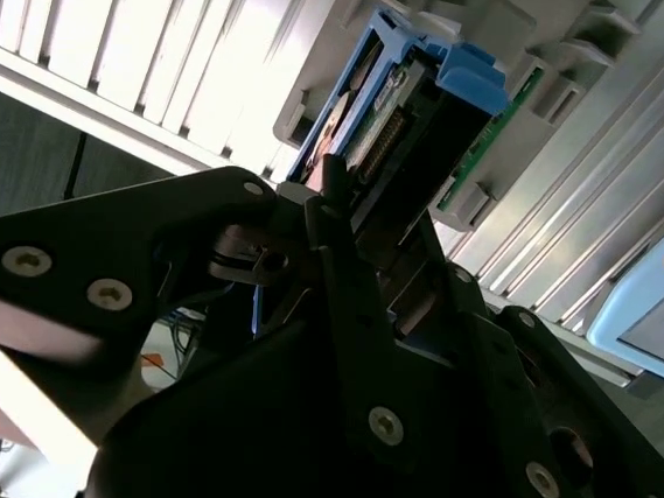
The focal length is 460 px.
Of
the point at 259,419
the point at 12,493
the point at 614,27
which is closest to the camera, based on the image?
the point at 259,419

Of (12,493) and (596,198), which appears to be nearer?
(596,198)

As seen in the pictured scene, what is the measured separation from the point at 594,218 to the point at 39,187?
1431 mm

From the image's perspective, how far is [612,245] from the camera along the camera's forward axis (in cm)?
45.5

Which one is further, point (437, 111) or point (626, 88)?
point (626, 88)

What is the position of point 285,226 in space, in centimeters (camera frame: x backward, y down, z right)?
(-11.2, -0.5, -1.1)

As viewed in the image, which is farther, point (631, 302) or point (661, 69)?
point (631, 302)

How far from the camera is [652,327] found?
463 millimetres

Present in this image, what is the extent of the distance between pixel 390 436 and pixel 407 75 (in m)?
0.104

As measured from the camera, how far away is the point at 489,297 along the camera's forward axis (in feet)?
1.608

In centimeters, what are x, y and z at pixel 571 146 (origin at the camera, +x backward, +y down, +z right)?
(-40.3, -9.1, 21.2)

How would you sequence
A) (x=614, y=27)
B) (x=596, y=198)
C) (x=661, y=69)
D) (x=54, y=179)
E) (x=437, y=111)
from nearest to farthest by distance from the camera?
(x=437, y=111) < (x=614, y=27) < (x=661, y=69) < (x=596, y=198) < (x=54, y=179)

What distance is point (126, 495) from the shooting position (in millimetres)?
52

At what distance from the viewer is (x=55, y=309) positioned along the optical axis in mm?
65

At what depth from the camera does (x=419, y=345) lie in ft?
0.386

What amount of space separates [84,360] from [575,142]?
1.420ft

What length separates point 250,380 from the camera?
0.072 metres

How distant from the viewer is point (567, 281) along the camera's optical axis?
0.477 m

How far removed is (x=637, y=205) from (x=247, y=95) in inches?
14.80

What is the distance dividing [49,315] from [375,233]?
3.54 inches

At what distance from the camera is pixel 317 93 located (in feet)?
1.217

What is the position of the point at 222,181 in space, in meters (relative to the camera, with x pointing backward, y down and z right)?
(-0.107, -0.016, -0.026)

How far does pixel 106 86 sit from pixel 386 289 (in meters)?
0.343
